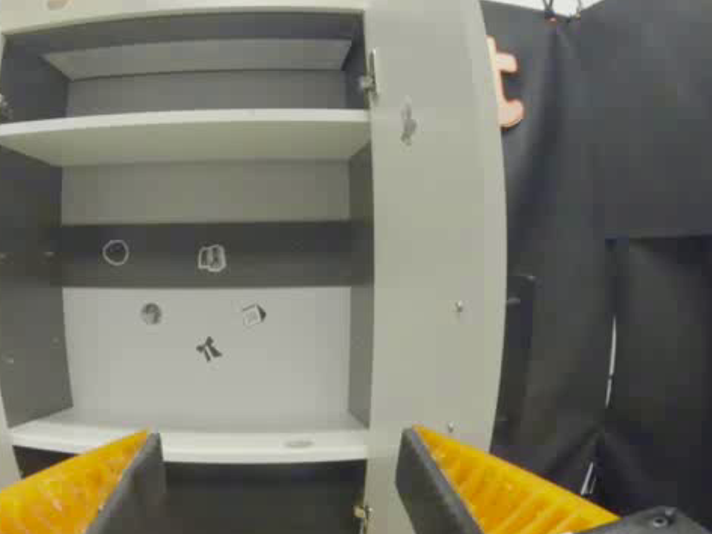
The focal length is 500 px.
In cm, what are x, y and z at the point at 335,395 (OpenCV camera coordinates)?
(-3.0, 25.7, 82.0)

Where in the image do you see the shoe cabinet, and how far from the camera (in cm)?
(192, 135), 57.1 cm

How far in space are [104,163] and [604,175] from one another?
46.24 inches

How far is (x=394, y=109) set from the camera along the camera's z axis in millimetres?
457

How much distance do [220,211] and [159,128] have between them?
0.872 ft

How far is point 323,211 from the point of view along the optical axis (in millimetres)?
801

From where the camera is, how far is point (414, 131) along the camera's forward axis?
408 millimetres

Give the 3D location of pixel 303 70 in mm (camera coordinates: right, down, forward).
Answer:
(-79, -387, 769)

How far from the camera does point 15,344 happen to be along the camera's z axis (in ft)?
1.727

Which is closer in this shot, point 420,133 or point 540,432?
point 420,133

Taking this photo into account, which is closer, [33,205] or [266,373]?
[33,205]

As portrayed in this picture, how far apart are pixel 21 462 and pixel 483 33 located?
73.7cm

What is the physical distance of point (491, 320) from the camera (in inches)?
11.57

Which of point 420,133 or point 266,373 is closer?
point 420,133

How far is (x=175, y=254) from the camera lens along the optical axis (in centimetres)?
75.8

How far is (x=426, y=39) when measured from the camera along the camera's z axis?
1.179 feet

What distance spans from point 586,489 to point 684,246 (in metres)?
0.846

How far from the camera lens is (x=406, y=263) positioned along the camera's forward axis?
0.440 metres
